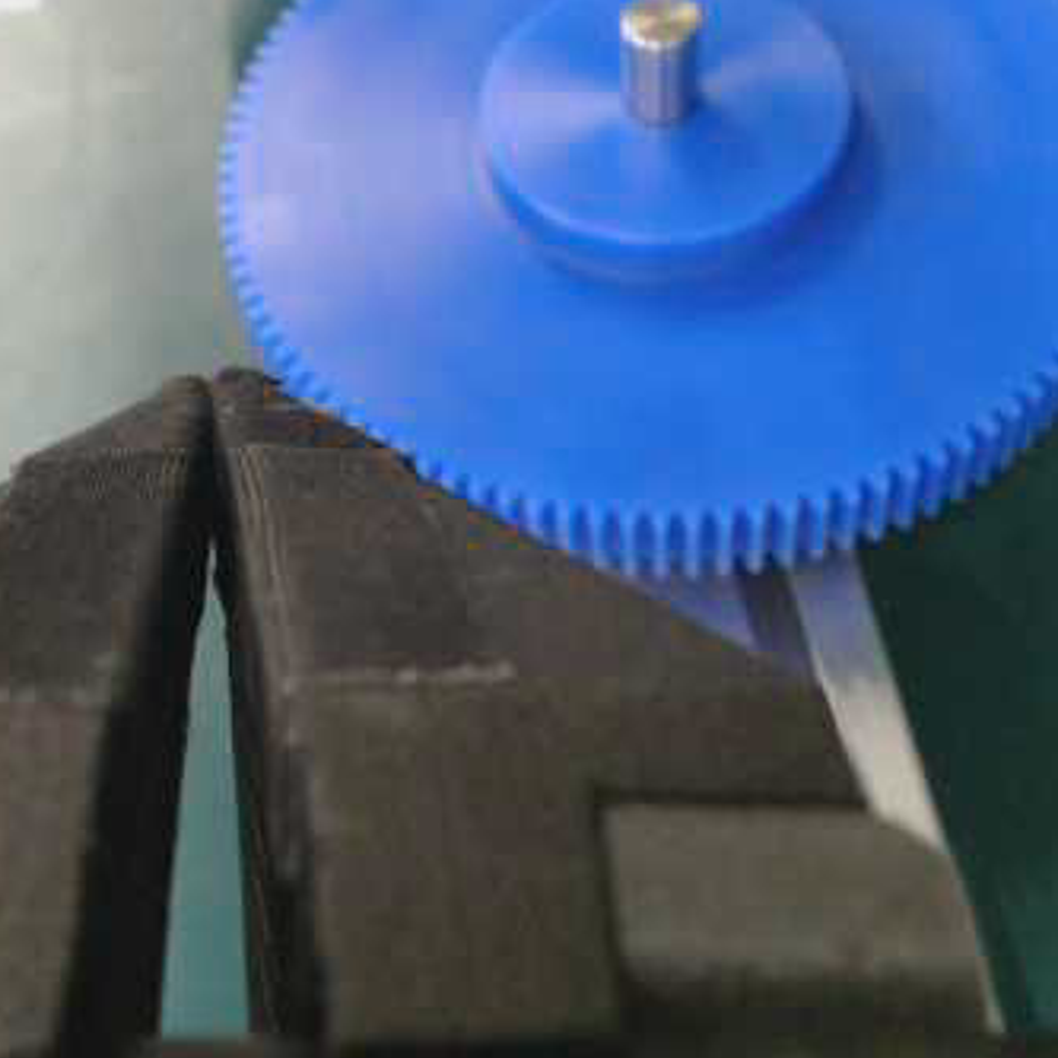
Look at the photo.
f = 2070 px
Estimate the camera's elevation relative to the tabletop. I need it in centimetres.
It's 31.2 cm up.
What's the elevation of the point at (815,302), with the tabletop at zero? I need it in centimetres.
Its height is 4.9 cm.
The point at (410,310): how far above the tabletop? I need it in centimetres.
It's 4.8 cm up.
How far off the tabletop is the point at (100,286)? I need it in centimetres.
Its height is 0.0 cm.
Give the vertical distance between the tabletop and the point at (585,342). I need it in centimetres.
It's 4.8 cm up.
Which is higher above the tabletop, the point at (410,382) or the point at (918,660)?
The point at (410,382) is higher.
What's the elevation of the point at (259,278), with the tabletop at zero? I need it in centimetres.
It's 4.9 cm up.
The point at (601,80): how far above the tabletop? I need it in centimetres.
Its height is 6.0 cm.
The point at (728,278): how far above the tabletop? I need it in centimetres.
It's 5.0 cm up.
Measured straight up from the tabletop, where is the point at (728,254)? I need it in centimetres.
It's 5.5 cm up.
